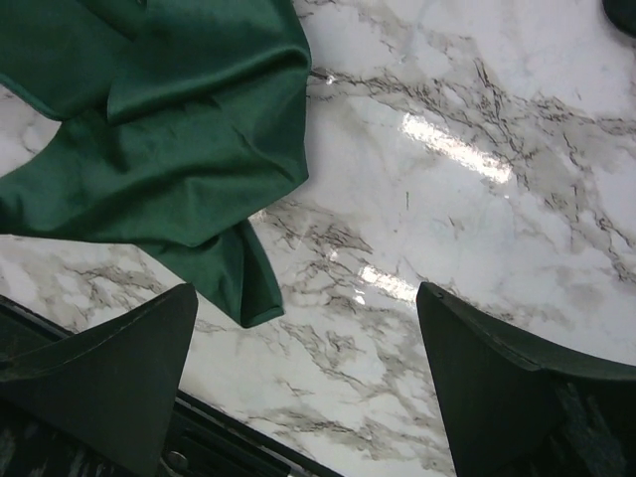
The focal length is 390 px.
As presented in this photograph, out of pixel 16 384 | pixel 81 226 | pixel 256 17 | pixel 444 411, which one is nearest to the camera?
pixel 16 384

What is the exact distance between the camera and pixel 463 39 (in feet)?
0.865

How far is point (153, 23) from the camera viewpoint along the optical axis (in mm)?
267

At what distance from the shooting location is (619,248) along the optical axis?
28.3 cm

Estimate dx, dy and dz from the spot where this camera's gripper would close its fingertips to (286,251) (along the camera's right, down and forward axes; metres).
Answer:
(-0.022, -0.010, 0.170)

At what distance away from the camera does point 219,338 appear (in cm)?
34.8

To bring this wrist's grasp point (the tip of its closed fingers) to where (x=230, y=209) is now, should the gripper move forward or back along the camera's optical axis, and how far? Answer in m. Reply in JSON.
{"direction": "forward", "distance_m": 0.144}

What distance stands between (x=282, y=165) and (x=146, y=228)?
12.4 cm

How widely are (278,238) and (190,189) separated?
0.078m

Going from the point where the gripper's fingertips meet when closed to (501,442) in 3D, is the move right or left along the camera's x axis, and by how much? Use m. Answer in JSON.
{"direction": "right", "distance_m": 0.044}

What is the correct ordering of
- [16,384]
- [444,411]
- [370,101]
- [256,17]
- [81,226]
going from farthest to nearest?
1. [81,226]
2. [370,101]
3. [256,17]
4. [444,411]
5. [16,384]

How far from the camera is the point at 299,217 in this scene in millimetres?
310

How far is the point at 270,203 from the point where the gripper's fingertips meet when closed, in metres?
0.153

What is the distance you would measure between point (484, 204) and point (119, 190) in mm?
273

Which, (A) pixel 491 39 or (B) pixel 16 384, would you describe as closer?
(B) pixel 16 384

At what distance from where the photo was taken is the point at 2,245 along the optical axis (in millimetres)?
357

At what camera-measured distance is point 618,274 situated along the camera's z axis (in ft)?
0.943

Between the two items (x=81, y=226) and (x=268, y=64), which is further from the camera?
(x=81, y=226)

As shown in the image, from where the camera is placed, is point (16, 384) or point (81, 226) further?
point (81, 226)

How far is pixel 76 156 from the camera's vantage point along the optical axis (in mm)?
300

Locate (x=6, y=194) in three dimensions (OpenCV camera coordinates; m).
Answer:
(-0.244, -0.036, 0.300)

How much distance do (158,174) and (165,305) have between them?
0.636ft

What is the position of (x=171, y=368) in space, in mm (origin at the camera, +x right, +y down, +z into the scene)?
(-48, 41, 124)

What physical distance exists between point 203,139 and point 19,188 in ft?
0.510

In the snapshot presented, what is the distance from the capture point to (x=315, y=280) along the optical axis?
1.056ft

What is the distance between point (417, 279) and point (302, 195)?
0.370 feet

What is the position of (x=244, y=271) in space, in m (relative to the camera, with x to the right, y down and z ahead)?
(-0.063, 0.026, 0.324)
